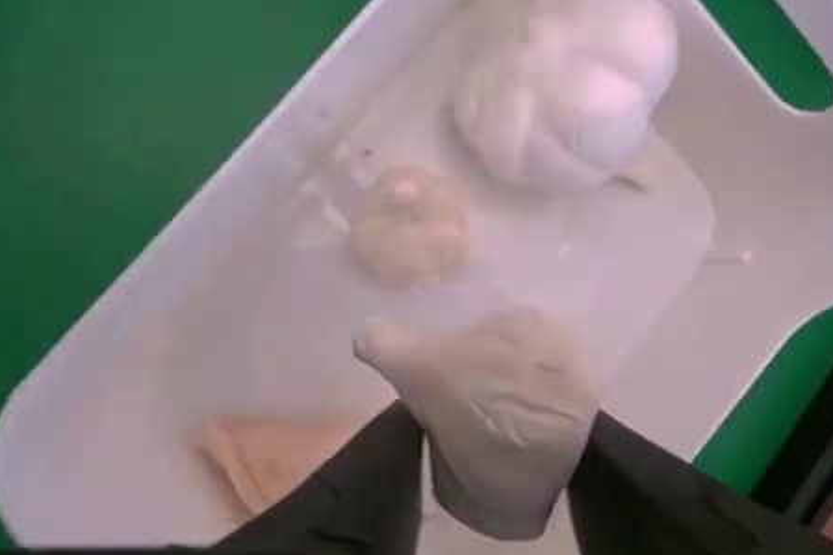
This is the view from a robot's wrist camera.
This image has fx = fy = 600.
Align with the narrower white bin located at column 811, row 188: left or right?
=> right
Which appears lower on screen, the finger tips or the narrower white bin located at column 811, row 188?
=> the finger tips
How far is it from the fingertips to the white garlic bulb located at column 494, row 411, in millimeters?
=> 24 mm
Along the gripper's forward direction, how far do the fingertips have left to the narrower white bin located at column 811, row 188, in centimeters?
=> 7.6 cm
